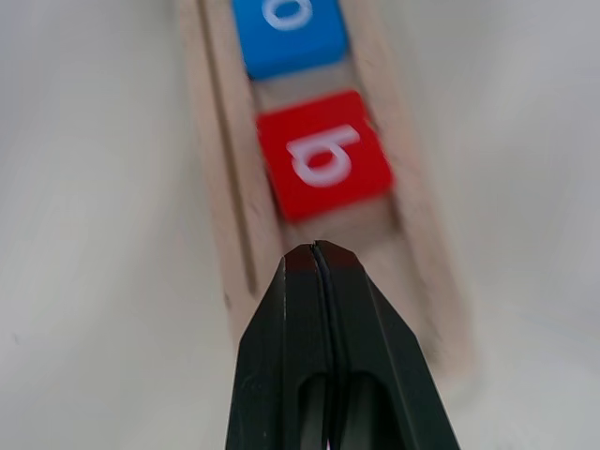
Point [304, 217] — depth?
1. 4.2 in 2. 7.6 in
1.
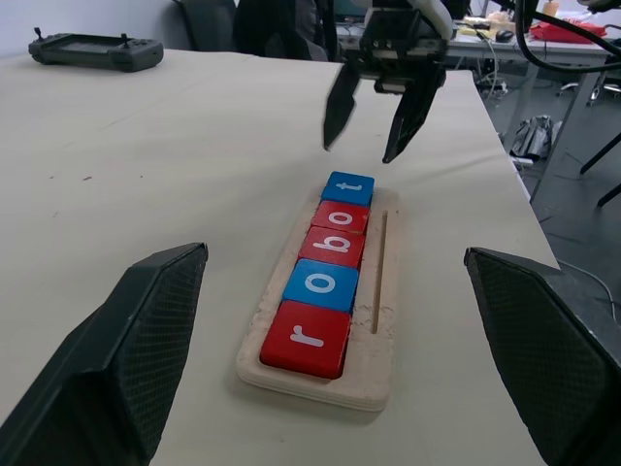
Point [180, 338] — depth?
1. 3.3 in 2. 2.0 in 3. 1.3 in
1.
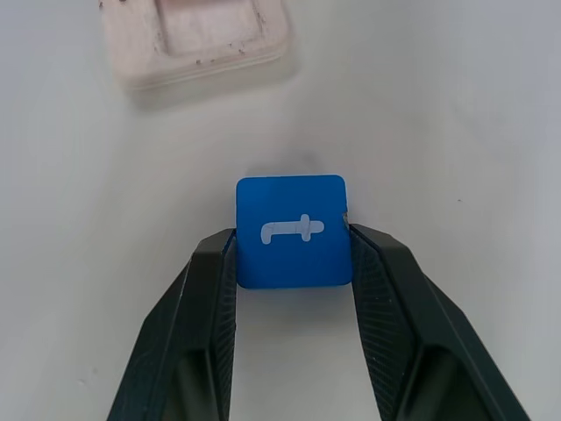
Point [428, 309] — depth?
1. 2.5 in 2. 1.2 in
1.
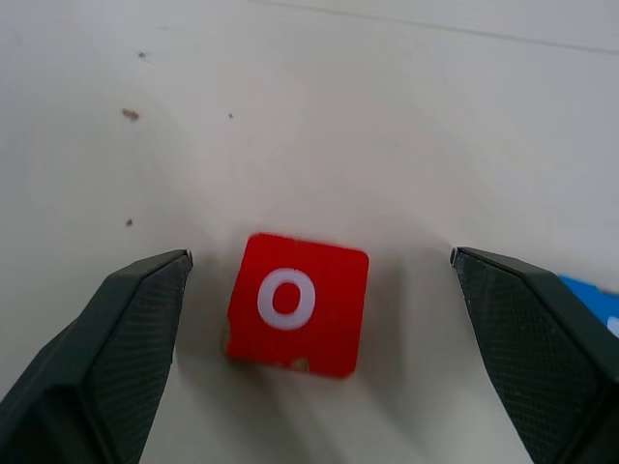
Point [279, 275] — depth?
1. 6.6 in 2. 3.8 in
2.
